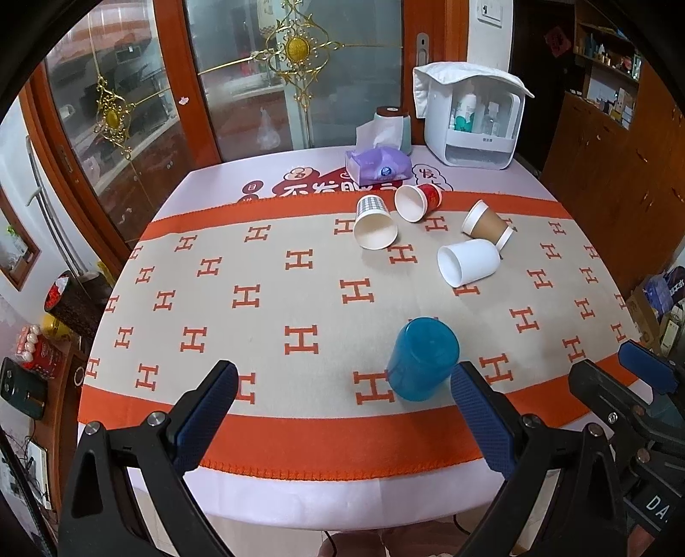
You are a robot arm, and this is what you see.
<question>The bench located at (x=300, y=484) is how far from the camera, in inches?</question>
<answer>roughly 9.5 in</answer>
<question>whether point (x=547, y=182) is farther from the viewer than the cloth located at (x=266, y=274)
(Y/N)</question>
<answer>Y</answer>
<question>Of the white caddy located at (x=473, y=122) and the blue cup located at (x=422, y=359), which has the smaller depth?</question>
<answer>the blue cup</answer>
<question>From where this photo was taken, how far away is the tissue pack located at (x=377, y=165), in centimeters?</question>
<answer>roughly 54.8 cm</answer>
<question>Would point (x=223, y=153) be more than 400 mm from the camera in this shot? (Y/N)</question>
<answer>Y</answer>
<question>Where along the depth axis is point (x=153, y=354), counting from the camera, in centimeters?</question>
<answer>roughly 34.5 cm</answer>
